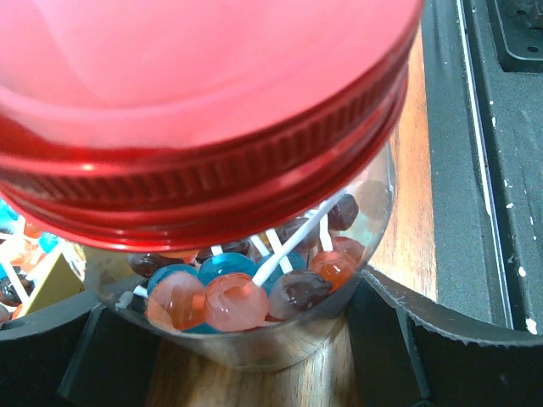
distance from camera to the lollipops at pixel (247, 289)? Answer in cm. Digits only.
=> 6.9
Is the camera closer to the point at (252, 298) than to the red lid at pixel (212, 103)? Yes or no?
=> No.
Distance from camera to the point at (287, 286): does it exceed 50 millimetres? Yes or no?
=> Yes.
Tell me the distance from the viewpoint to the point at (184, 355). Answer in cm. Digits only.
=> 13.8
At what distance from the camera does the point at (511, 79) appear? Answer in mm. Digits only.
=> 205
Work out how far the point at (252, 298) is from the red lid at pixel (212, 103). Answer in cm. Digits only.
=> 4.3
